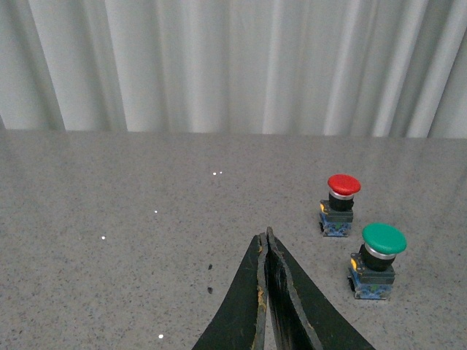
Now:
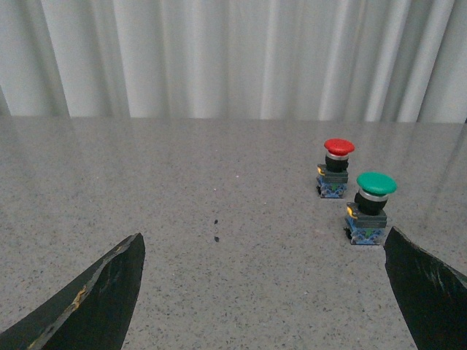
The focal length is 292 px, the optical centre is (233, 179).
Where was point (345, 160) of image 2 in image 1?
[350, 200]
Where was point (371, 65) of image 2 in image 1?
[380, 78]
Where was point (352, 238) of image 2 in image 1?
[356, 291]
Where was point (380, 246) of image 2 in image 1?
[387, 302]
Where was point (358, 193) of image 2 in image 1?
[364, 246]
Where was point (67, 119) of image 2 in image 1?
[62, 133]
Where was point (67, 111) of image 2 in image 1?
[63, 124]
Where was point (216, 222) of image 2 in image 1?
[210, 267]
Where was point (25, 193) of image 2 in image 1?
[12, 228]
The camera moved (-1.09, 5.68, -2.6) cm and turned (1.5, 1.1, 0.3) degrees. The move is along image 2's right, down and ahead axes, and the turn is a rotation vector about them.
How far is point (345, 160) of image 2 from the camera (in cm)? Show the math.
In image 1: (350, 200)
Lens distortion: small
Corrected for the turn = (350, 200) rotated by (-1.5, -1.1, -0.3) degrees = (344, 207)
Shift in y = 207 - 160 = 47 px
Pixels from centre = 207 - 179 = 28 px
Depth = (focal length · move down - pixels from centre · move ahead) / shift = (292 · 5.68 - 28 · (-2.6)) / 47 = (1658.56 - (-72.8)) / 47 = 1731.36 / 47 = 36.8 cm
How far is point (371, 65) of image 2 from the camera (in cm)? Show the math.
In image 1: (380, 78)
Lens distortion: small
Corrected for the turn = (380, 78) rotated by (-1.5, -1.1, -0.3) degrees = (371, 87)
Shift in y = 87 - 65 = 22 px
Pixels from centre = 87 - 179 = -92 px
Depth = (focal length · move down - pixels from centre · move ahead) / shift = (292 · 5.68 - (-92) · (-2.6)) / 22 = (1658.56 - 239.2) / 22 = 1419.36 / 22 = 64.5 cm
